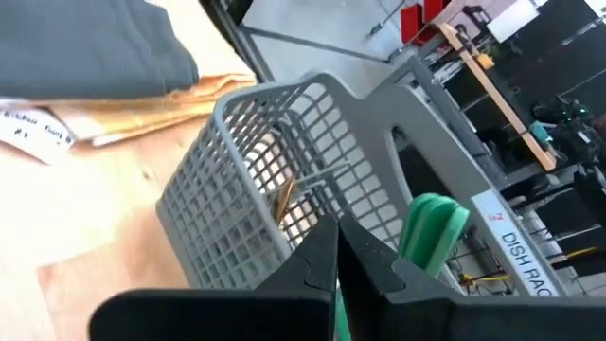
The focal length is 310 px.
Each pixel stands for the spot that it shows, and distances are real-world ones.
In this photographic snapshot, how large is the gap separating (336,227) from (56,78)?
0.260 metres

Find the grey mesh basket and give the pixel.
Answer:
(256,189)

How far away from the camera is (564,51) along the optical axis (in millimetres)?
2241

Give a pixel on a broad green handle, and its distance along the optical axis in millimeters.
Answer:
[431, 232], 137 millimeters

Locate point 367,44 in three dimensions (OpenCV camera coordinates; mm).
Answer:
(712, -1430, 3426)

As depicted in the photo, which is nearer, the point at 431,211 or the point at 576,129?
the point at 431,211

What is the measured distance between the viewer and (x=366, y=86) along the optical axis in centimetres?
284.8

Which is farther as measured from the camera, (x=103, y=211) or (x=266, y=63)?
(x=266, y=63)

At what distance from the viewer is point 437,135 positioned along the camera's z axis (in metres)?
0.187

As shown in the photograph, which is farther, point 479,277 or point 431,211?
point 479,277

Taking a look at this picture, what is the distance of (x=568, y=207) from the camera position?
2.424 metres

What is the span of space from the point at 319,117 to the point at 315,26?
287.3cm

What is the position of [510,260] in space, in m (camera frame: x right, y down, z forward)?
(0.120, 0.052, 0.176)

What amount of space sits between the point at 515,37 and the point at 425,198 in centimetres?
263.8

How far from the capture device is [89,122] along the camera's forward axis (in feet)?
0.831

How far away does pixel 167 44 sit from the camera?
0.301m

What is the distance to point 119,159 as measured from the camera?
26.9 cm

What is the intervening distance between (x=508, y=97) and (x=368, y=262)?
2500 millimetres

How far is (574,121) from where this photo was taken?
2075 mm
